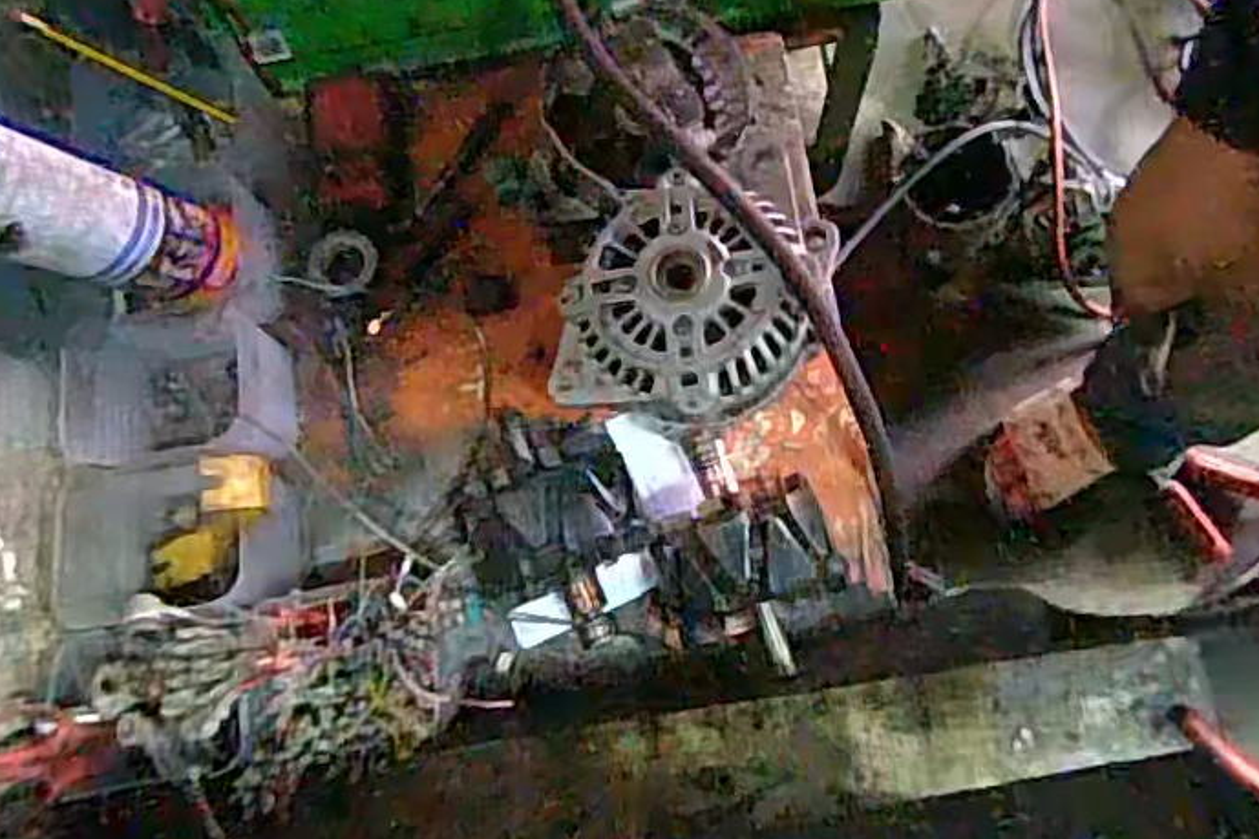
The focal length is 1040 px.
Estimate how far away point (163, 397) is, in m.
0.614
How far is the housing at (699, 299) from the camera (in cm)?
62.6
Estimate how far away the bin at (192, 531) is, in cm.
62.8
